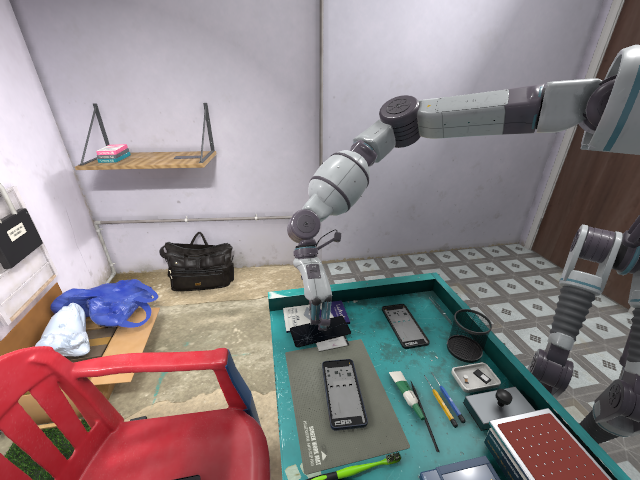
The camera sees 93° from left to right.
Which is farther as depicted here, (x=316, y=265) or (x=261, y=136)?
(x=261, y=136)

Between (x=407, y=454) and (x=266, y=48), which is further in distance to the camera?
(x=266, y=48)

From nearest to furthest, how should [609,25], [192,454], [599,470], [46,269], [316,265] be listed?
[599,470] < [316,265] < [192,454] < [46,269] < [609,25]

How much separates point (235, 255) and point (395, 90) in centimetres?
158.2

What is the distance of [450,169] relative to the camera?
2.251m

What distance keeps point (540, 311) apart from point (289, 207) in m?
1.762

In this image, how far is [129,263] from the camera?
7.431 feet

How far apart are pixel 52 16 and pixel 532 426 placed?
250.1 centimetres

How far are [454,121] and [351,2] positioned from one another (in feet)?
4.279

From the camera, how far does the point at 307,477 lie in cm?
52.5

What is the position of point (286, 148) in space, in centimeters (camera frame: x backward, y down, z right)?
(-197.9, -59.1, -21.6)

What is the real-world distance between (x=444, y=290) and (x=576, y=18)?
222.6cm

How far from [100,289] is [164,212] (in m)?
0.659

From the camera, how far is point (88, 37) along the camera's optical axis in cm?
162.0

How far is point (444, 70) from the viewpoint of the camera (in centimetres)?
192.1

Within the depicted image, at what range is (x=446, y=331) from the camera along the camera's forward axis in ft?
2.711

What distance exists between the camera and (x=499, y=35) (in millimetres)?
1888

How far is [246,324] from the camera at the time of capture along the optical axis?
1828 mm

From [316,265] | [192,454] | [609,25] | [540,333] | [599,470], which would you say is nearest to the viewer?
[599,470]

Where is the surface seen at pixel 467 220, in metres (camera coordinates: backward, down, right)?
(-2.497, -0.159, 1.203)

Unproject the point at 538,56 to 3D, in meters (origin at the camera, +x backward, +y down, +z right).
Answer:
(-1.993, -1.194, 1.422)

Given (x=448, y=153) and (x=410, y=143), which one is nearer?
(x=410, y=143)

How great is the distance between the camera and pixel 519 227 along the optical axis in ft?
8.660
